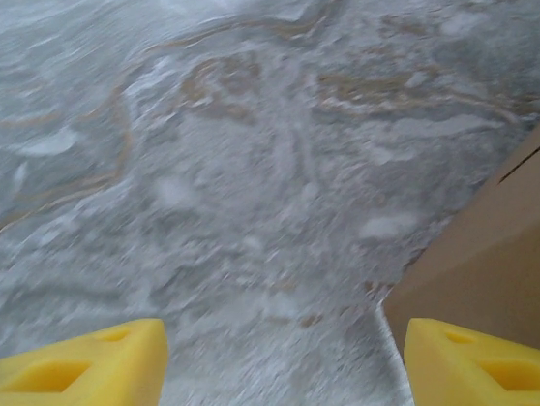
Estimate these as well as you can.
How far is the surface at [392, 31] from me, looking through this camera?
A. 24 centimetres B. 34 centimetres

A

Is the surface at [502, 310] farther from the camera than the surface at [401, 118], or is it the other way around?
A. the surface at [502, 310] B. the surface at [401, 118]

B

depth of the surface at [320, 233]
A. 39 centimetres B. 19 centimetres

B

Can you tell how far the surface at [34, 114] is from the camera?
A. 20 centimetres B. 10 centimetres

A

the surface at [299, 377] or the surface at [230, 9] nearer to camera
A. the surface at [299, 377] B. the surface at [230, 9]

A

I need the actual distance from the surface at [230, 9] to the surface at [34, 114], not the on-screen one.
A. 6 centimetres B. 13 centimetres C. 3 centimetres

B

